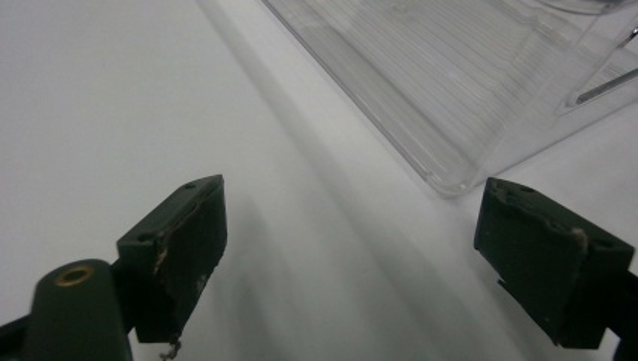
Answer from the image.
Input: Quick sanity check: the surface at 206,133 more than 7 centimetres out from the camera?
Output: yes
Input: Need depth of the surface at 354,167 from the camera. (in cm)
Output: 14.4
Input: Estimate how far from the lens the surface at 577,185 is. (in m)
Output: 0.146
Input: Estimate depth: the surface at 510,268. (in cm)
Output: 8.1
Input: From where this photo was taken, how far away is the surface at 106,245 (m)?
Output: 0.117
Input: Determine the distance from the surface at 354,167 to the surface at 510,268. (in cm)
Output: 7.6
